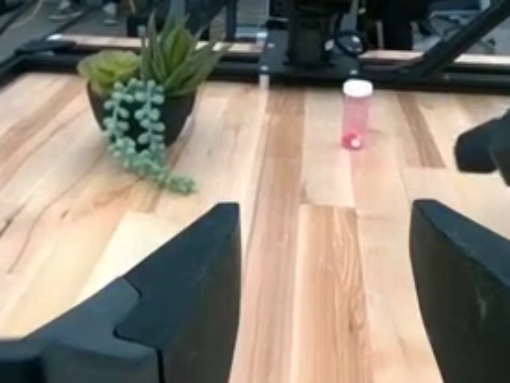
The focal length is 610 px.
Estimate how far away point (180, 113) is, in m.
0.555
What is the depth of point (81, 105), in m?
0.667
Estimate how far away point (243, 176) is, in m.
0.523
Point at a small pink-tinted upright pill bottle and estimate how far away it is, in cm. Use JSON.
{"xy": [359, 114], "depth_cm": 58.2}
